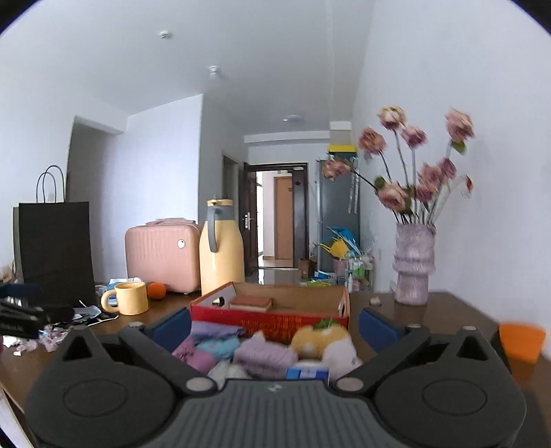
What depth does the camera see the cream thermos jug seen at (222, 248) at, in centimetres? 73.9
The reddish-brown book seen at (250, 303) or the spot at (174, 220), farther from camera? spot at (174, 220)
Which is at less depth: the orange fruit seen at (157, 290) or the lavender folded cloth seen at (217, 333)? lavender folded cloth
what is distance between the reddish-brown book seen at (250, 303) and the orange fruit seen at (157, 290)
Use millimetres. 329
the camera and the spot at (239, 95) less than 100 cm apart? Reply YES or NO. NO
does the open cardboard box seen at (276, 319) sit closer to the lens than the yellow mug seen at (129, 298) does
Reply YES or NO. YES
